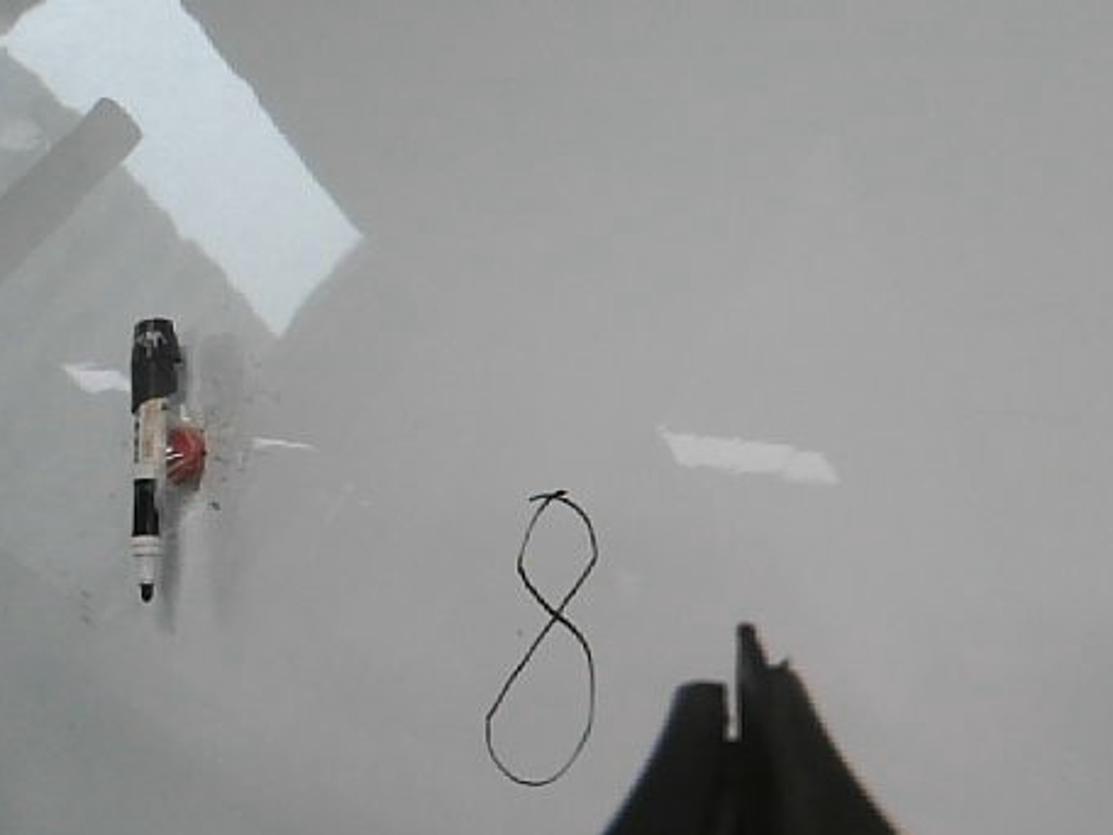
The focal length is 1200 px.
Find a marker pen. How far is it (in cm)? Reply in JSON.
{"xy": [157, 352], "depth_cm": 59.7}
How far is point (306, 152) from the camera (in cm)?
58.9
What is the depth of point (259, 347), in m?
0.594
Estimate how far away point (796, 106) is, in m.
0.444
